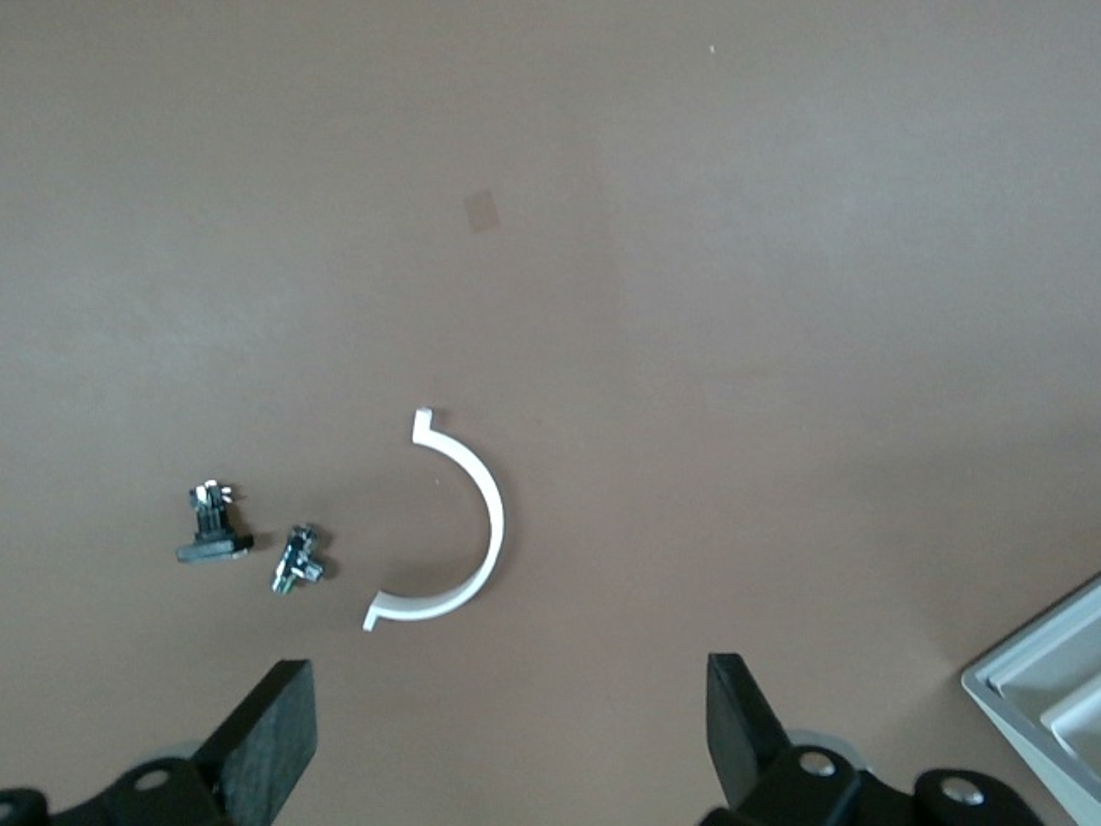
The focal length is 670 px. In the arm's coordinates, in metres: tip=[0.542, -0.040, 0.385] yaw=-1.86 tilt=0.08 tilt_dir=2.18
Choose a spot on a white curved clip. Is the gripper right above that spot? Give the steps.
White curved clip: at (387, 606)
Going straight down, the gripper lands at: (566, 426)
Gap right in the image ≈ -0.152 m
Gap up in the image ≈ -0.151 m
Image right, in the arm's axes = (cos(yaw), sin(yaw)) = (cos(-1.86), sin(-1.86)) = (-0.285, -0.958)
Image up, in the arm's axes = (-sin(yaw), cos(yaw)) = (0.958, -0.285)
Move = gap right × image right + gap up × image up = -0.152 × (-0.285, -0.958) + (-0.151) × (0.958, -0.285) = (-0.101, 0.189) m
Target = tip + move = (0.542, -0.040) + (-0.101, 0.189) = (0.441, 0.149) m
Length of the move = √((-0.101)² + 0.189²) = 0.214 m
Lined up (within 0.02 m)? 0.214 ≥ 0.02, so no
